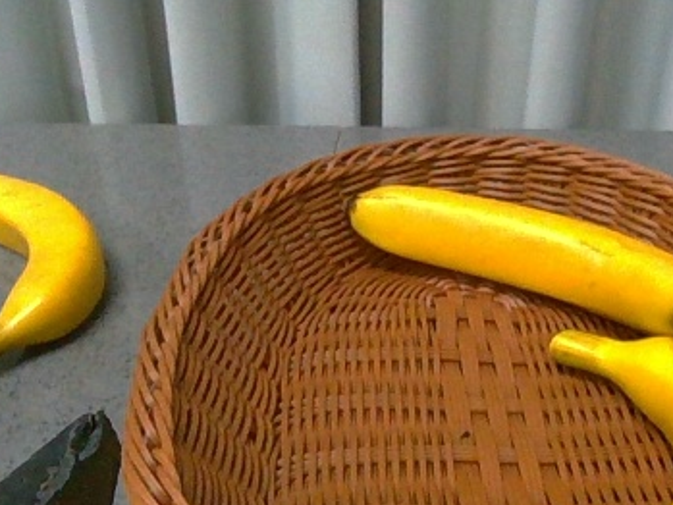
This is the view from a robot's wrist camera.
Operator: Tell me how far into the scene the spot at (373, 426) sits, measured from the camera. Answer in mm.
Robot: Roughly 312 millimetres.
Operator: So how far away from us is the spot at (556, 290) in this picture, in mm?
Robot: Roughly 365 millimetres.
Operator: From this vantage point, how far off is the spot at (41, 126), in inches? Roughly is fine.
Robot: Roughly 26 inches from the viewpoint.
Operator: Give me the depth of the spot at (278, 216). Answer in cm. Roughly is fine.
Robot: Roughly 38 centimetres from the viewpoint.
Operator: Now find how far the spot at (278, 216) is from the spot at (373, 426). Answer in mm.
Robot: Just about 120 millimetres.
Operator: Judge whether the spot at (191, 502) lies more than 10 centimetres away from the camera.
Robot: Yep.
